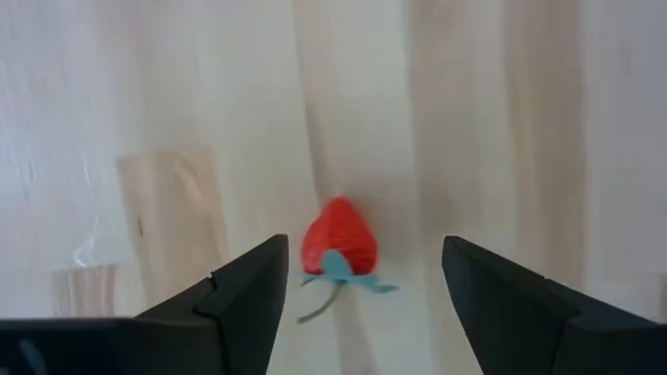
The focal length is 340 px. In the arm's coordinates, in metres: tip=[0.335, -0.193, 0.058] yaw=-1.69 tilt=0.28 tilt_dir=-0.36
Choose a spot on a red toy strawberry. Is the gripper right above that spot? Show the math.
Red toy strawberry: pixel (339, 234)
Where the gripper would land: (356, 231)
Offset right in the image ≈ -0.007 m
Offset up in the image ≈ -0.001 m
Image right, in the arm's axes = (cos(yaw), sin(yaw)) = (cos(-1.69), sin(-1.69)) = (-0.119, -0.993)
Image up, in the arm's axes = (-sin(yaw), cos(yaw)) = (0.993, -0.119)
Move = offset right × image right + offset up × image up = -0.007 × (-0.119, -0.993) + (-0.001) × (0.993, -0.119) = (0.000, 0.007) m
Target = tip + move = (0.335, -0.193) + (0.000, 0.007) = (0.335, -0.186) m
Length of the move = √(0.000² + 0.007²) = 0.007 m
Lined up (within 0.02 m)? 0.007 < 0.02, so yes
